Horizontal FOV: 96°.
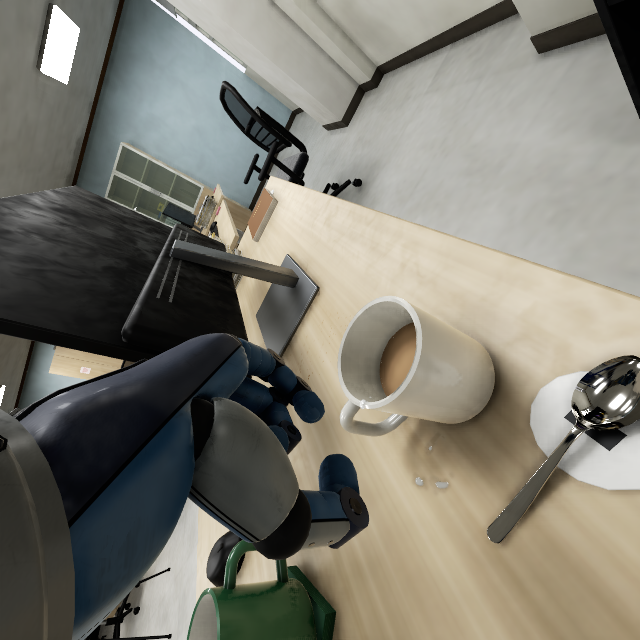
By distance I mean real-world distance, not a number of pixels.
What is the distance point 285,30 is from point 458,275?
2.898 meters

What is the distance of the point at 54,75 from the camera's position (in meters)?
2.703

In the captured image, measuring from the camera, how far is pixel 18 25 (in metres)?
2.172

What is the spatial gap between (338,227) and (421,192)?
46.79 inches

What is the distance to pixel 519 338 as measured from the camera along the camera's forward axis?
211 mm

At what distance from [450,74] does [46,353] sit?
22.747 ft

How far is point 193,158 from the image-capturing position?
14.712ft

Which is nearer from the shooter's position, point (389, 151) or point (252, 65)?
point (389, 151)

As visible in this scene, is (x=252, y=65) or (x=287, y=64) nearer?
(x=287, y=64)

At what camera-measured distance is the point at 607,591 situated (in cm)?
14.2

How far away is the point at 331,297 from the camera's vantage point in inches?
17.85

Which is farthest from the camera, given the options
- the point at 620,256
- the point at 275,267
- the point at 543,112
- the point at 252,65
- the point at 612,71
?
the point at 252,65

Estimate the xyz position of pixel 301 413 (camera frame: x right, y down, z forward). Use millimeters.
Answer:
(-9, 48, 147)

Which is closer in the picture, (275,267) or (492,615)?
(492,615)

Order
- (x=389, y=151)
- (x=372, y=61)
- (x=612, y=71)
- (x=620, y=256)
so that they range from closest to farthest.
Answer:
(x=620, y=256)
(x=612, y=71)
(x=389, y=151)
(x=372, y=61)

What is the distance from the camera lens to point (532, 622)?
0.160 metres

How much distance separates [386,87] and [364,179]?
0.842 meters

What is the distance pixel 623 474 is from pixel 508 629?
0.368 ft

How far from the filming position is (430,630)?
199 mm

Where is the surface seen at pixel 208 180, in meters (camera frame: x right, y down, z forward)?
(-1.820, -2.277, 4.686)

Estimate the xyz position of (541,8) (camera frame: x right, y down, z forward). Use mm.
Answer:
(772, -1085, 1000)

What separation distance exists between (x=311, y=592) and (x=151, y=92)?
5.551 metres

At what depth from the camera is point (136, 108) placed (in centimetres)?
400.9
